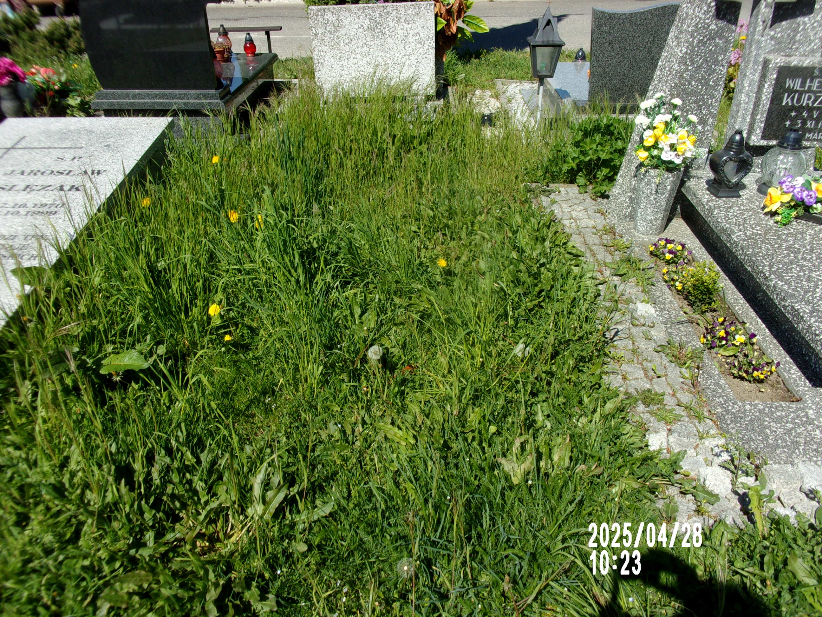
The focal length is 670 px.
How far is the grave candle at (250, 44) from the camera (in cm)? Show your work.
Opposite edges: (248, 32), (248, 57)
Physical size ≈ 22.6 cm
Size in the image = 57 − 32 = 25 px
Distance = focal length × physical size ÷ size in the image = 670 × 22.6 ÷ 25 = 605.7 cm
